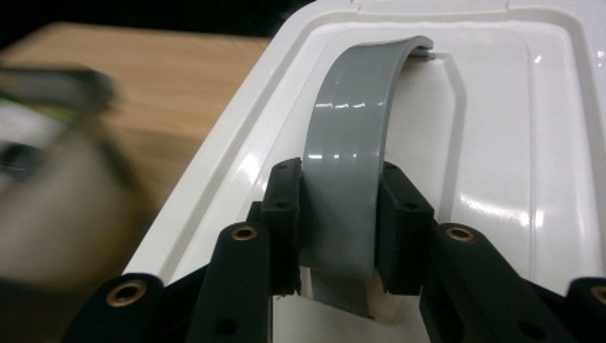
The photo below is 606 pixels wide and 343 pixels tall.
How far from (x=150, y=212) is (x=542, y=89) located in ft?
0.937

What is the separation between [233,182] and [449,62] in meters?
0.143

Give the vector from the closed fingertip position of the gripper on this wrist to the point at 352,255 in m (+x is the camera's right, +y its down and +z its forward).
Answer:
(0.006, 0.016, -0.023)

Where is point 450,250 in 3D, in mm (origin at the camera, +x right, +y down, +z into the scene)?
(32, 17, 66)

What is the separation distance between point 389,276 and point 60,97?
0.223 meters

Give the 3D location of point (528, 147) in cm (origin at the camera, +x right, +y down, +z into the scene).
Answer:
(10.0, -1.1, 13.7)

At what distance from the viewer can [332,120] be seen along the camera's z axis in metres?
0.095

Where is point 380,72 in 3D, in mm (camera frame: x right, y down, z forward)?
(26, -32, 100)

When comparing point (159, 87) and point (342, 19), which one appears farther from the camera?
point (159, 87)

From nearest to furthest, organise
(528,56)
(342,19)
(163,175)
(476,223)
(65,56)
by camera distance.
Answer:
1. (476,223)
2. (528,56)
3. (342,19)
4. (163,175)
5. (65,56)

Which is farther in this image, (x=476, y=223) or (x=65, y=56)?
(x=65, y=56)

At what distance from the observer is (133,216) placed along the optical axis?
0.857ft

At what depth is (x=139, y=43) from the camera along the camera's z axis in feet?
1.544

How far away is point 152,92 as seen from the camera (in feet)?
1.251

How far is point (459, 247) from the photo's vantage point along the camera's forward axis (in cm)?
6.7

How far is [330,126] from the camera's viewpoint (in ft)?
0.310

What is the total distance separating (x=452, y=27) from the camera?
0.198 meters

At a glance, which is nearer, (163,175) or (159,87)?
(163,175)

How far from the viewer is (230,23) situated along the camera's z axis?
4.787ft

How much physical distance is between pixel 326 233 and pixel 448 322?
1.50 inches

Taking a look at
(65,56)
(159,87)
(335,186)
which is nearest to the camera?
(335,186)

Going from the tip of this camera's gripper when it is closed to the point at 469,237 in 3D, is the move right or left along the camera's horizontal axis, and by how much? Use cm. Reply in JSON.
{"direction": "right", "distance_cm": 2.9}

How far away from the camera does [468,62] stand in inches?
7.09

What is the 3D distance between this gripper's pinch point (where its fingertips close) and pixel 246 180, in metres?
0.053

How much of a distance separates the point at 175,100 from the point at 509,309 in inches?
14.90

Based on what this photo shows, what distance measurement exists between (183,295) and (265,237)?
2.1cm

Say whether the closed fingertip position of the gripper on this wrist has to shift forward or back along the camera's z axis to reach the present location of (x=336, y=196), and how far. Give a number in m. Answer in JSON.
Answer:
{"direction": "back", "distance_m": 0.022}
